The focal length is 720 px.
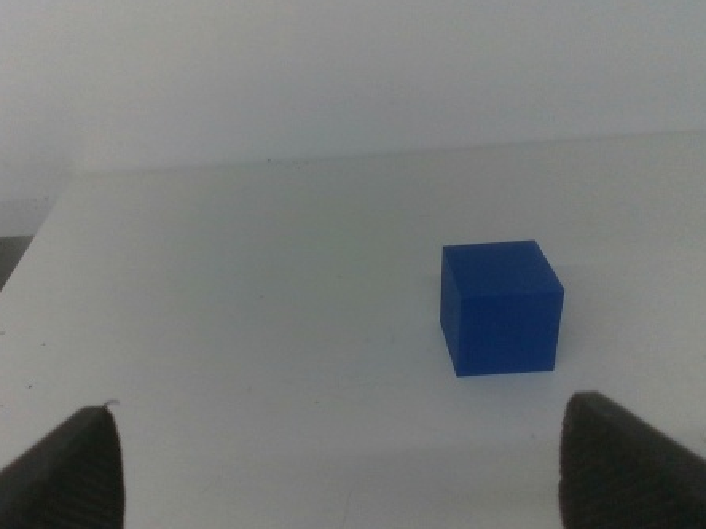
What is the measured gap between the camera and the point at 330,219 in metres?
0.524

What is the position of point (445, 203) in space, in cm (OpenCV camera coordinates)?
(6.8, -4.6, 54.0)

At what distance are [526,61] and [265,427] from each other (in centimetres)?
39.0

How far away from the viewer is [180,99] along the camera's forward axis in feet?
1.916

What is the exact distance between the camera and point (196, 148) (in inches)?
23.89

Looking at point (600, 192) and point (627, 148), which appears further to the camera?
point (627, 148)

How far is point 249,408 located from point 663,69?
45.5 centimetres

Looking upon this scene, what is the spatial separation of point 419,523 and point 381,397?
7.7cm

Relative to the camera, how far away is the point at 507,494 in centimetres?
31.0

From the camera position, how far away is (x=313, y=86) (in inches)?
23.13

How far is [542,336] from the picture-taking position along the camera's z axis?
1.195ft

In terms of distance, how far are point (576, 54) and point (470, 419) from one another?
1.198 ft

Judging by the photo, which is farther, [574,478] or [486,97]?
[486,97]

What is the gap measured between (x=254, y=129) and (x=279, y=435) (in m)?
0.328

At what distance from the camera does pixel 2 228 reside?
2.069ft

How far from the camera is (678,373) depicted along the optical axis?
37.4 centimetres

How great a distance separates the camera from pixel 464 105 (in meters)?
0.606

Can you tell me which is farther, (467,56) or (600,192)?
(467,56)

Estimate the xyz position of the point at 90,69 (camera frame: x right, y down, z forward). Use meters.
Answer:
(-0.208, -0.155, 0.565)

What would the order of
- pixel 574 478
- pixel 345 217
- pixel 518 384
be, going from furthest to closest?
pixel 345 217 > pixel 518 384 > pixel 574 478

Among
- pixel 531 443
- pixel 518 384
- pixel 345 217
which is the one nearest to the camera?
pixel 531 443

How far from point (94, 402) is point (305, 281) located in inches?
5.87

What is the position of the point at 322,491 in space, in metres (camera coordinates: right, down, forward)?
(-0.013, 0.099, 0.313)
